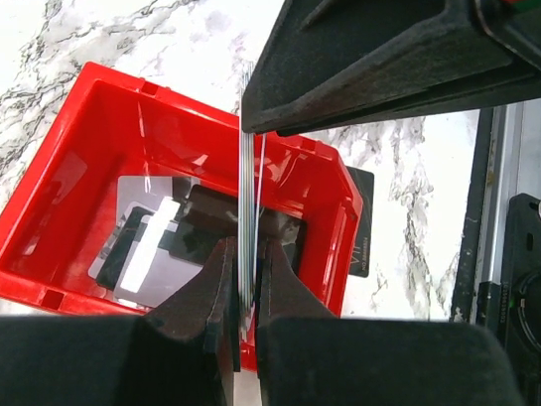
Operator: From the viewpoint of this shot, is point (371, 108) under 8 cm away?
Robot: No.
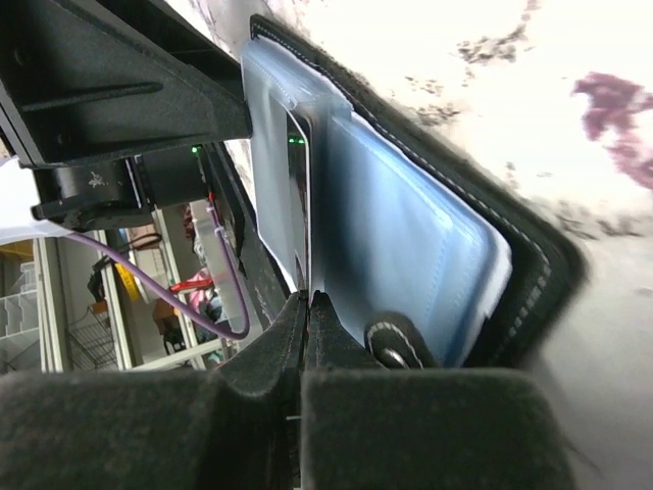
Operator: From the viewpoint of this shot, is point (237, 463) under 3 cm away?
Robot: No.
